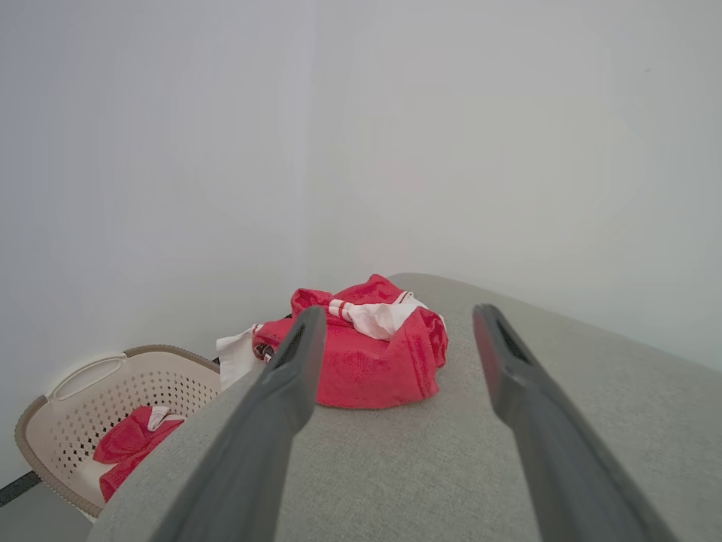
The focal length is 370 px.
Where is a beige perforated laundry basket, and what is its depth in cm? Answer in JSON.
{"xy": [110, 399], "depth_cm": 59.7}
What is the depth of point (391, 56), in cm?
65.7
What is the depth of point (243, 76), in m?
0.622
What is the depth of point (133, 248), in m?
0.560
